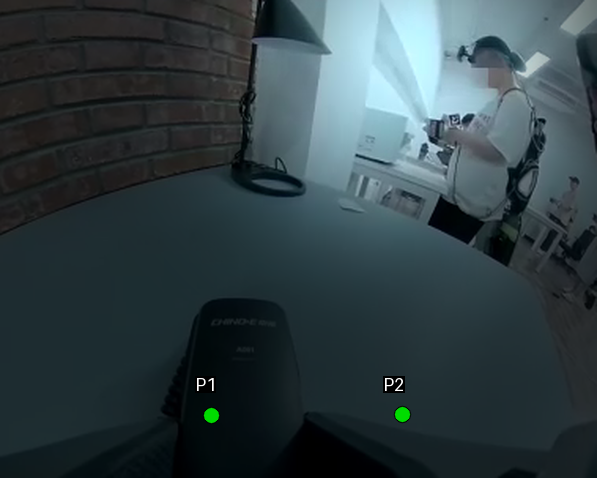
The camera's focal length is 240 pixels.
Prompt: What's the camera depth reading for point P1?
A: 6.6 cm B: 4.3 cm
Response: A

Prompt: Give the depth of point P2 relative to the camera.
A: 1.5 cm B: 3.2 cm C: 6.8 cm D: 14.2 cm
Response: D

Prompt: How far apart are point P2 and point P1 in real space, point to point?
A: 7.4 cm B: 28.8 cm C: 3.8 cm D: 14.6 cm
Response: D

